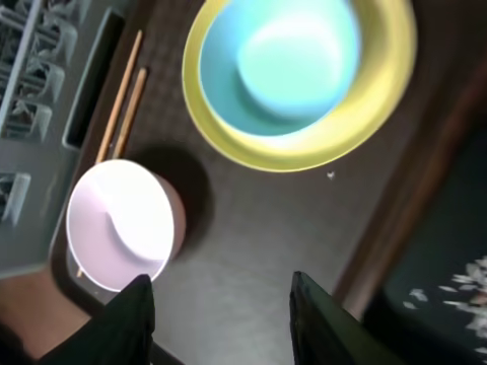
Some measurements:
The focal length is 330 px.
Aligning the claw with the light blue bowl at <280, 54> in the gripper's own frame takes 0.055 meters right and 0.053 meters up.
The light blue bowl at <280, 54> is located 0.245 meters from the end effector's fingertips.
